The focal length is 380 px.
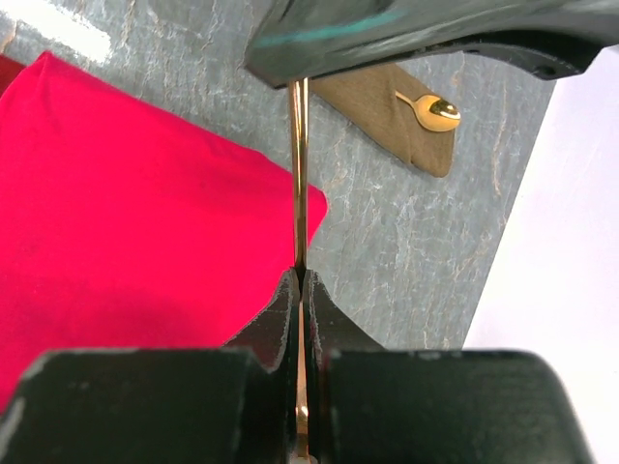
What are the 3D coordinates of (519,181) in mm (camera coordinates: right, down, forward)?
(373, -91, 660)

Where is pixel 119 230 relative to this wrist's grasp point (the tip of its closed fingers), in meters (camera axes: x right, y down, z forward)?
(-0.131, -0.022, 0.118)

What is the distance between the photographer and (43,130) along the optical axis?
0.23m

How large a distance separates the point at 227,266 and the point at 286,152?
0.416 ft

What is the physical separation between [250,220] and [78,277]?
13.3cm

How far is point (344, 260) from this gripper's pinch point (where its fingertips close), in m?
0.30

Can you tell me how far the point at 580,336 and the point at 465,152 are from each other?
31.6 cm

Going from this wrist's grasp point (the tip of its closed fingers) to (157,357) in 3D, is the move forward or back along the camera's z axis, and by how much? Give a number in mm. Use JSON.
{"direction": "back", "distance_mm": 115}

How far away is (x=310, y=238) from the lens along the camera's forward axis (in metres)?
0.37

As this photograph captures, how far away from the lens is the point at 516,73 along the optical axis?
59.0cm

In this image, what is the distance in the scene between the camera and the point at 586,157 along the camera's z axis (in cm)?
61.1

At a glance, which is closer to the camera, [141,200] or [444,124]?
[141,200]

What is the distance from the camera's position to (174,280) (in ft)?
0.98

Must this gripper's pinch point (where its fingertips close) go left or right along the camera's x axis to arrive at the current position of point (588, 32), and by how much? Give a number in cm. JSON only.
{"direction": "right", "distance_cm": 8.6}

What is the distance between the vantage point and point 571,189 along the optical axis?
2.008ft

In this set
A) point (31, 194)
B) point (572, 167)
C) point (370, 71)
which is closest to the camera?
point (31, 194)

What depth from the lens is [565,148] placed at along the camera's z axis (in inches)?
25.18

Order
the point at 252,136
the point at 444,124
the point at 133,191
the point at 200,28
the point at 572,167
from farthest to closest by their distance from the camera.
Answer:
the point at 572,167 → the point at 444,124 → the point at 252,136 → the point at 200,28 → the point at 133,191

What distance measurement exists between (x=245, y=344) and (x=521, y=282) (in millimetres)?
657

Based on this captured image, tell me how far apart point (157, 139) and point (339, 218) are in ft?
0.72

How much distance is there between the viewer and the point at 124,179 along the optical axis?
0.26 meters

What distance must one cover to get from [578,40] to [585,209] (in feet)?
1.89

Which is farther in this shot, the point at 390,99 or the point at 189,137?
the point at 390,99

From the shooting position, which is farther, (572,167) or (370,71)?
(572,167)

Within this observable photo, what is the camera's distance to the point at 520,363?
34mm

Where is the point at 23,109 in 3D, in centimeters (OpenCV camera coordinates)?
(-16.7, -7.2, 22.0)

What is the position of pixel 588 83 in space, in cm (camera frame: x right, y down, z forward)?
(48.4, -25.7, 64.5)
